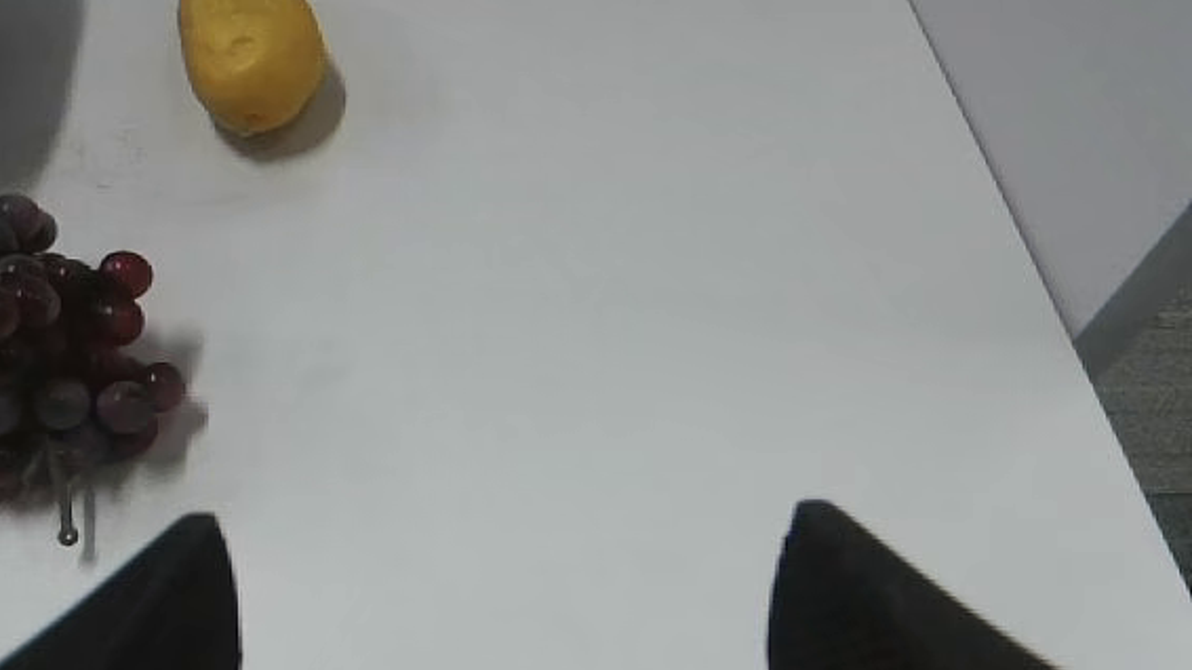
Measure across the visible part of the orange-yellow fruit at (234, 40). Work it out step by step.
Real size ≈ 5.7 cm
Endpoints: (183, 60), (312, 12)
Size in pixels = √((312 − 183)² + (60 − 12)²) = 138 px
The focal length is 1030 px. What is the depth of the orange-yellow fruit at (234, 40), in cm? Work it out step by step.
Depth = focal length × real size ÷ size in pixels = 1030 × 5.7 ÷ 138 = 42.5 cm
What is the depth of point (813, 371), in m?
0.405
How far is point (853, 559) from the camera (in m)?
0.102
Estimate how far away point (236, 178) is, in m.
0.451
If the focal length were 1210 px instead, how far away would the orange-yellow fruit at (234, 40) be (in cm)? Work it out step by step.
Depth = focal length × real size ÷ size in pixels = 1210 × 5.7 ÷ 138 = 50.0 cm
